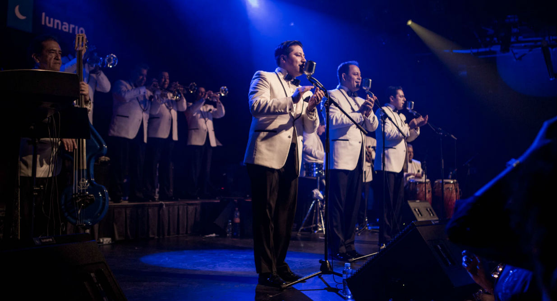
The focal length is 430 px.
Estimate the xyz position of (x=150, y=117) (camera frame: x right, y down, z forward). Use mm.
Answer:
(-2272, -588, 7715)

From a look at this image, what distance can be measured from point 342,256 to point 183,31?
6.68 m

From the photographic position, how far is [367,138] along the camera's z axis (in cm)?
972

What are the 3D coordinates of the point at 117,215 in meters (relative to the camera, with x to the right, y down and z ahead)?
(-2.36, 0.95, 6.36)

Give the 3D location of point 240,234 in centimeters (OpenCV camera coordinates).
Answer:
(-65, 144, 745)

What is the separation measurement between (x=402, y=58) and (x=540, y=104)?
13.7ft

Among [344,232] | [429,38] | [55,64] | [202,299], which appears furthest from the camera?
[429,38]

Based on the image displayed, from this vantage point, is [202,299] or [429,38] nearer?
[202,299]

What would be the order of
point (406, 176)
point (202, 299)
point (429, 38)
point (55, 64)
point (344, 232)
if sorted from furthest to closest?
point (429, 38), point (406, 176), point (344, 232), point (55, 64), point (202, 299)

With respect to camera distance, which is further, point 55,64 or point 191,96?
point 191,96

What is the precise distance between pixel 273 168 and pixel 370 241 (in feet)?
12.9

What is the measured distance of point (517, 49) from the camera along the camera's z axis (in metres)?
11.5

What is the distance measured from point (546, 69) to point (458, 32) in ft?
11.1

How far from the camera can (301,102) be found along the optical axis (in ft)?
12.6

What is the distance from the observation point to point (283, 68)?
3988mm

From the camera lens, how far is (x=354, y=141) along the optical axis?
16.4 feet

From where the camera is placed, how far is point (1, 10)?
19.9 feet

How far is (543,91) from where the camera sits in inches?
461

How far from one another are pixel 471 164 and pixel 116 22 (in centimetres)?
970

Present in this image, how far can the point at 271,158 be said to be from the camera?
3.57 m

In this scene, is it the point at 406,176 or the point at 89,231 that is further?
the point at 406,176

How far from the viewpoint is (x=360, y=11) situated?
9609 mm

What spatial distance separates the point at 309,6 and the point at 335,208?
597cm
